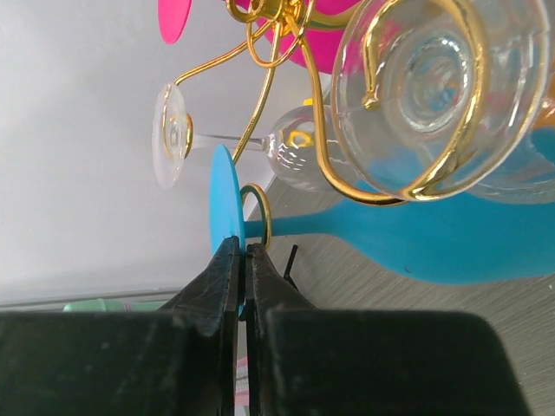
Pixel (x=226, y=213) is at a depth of 6 in.
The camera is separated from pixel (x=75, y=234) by 29 in.
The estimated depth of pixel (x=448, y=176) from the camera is 4 in.
